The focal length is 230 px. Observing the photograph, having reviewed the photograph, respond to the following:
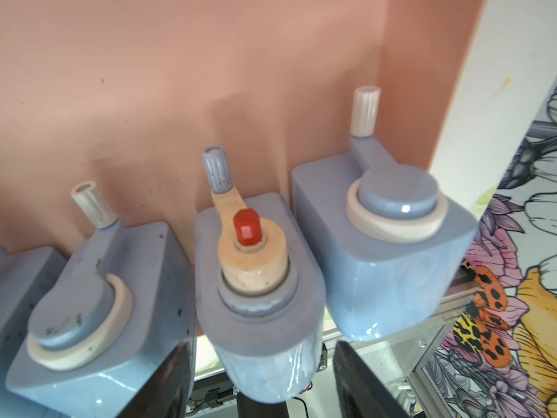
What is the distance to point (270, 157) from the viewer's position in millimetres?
136

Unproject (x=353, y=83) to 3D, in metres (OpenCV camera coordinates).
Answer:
(0.038, -0.060, 0.125)

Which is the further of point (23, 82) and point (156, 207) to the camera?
point (156, 207)

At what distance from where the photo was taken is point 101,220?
11.0 centimetres

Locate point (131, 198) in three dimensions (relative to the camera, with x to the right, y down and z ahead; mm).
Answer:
(-83, -5, 126)

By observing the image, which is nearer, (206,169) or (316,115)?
(206,169)

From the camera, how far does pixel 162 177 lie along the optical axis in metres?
0.12

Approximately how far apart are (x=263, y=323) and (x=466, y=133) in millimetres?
178

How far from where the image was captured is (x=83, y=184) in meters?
0.11

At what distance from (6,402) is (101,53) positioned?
0.14 meters

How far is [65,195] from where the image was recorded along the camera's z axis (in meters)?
0.12

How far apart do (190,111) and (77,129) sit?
51 millimetres

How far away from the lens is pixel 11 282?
0.11 meters

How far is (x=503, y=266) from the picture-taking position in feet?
0.95

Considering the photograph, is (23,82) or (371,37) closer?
(23,82)

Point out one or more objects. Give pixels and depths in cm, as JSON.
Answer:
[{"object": "red-knob sharpener", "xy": [259, 283], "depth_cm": 7.8}]

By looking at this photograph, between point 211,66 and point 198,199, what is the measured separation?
67 mm

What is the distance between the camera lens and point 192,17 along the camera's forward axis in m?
0.09
